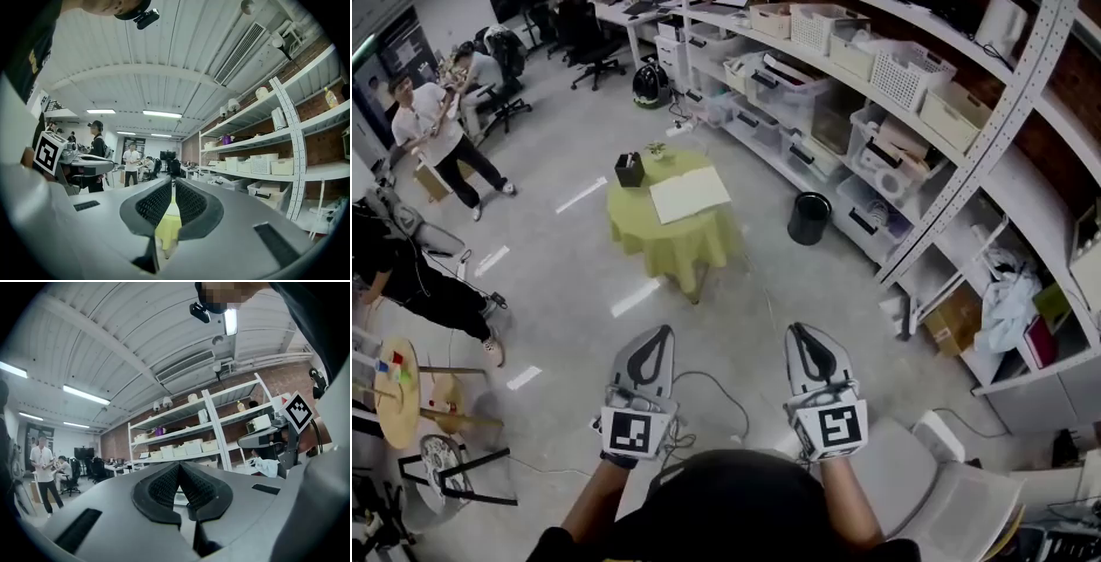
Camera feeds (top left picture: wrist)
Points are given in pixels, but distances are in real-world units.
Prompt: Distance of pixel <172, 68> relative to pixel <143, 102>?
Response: 1.60 m.

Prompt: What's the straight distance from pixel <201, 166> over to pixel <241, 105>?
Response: 1.83 m.

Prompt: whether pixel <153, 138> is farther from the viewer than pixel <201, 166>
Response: Yes.

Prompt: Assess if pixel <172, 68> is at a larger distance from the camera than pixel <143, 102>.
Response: No.

